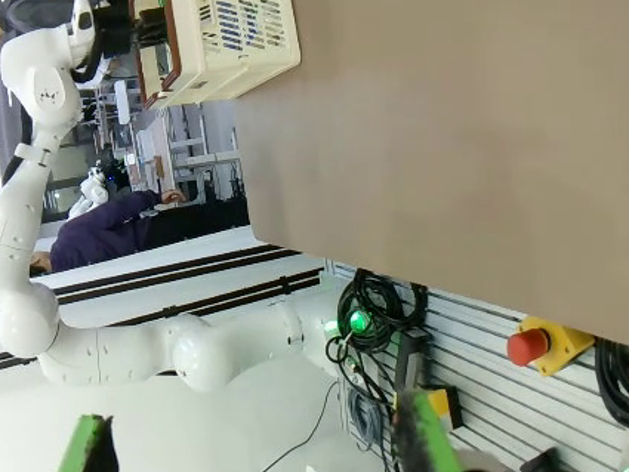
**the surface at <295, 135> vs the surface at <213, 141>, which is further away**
the surface at <213, 141>

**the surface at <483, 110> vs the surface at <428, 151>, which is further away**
the surface at <428, 151>

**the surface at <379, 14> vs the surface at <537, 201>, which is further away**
the surface at <379, 14>

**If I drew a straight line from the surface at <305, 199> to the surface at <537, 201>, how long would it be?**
around 20.3 inches

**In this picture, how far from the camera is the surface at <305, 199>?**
around 36.4 inches

